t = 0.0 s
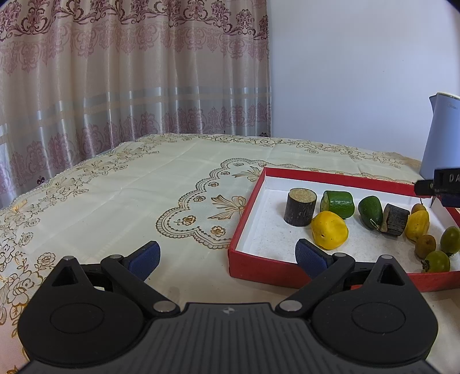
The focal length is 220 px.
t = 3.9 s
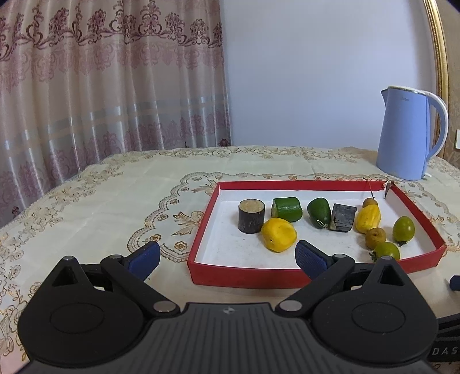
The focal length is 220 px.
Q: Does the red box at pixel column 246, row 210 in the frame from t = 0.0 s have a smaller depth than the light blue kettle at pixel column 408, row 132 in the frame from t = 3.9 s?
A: Yes
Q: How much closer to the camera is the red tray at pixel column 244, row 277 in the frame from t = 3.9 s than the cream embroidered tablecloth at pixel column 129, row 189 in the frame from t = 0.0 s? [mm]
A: 151 mm
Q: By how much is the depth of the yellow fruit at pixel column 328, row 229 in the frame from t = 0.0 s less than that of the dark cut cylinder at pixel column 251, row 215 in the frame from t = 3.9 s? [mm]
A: 69 mm
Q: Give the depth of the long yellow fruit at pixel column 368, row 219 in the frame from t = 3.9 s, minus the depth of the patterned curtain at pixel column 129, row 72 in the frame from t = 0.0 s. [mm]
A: -487 mm
